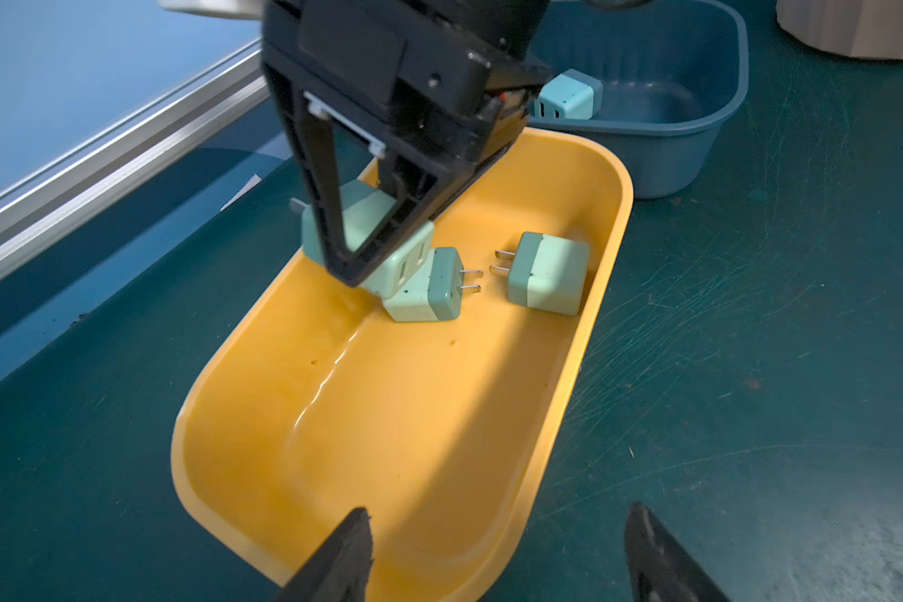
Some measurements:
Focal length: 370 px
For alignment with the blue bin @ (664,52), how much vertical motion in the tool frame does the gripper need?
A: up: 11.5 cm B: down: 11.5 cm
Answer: A
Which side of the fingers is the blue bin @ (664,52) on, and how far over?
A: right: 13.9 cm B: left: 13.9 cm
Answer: A
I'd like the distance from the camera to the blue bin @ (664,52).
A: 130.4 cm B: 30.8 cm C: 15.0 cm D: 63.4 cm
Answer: B
